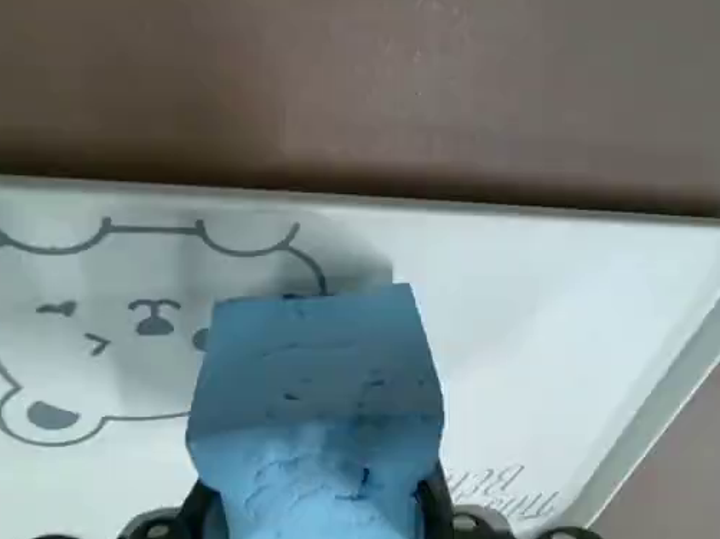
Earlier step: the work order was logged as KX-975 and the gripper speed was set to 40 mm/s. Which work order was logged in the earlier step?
The work order logged was KX-975.
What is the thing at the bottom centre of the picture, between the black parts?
It is a blue, foam-like block with dark marks on it.
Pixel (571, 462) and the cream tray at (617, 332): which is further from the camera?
pixel (571, 462)
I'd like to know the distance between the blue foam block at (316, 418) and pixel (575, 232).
11.5 cm
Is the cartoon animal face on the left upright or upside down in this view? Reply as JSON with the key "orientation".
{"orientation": "upside down"}
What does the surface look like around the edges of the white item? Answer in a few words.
Plain brownish-grey surface
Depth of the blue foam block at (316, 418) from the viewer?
12.1 cm
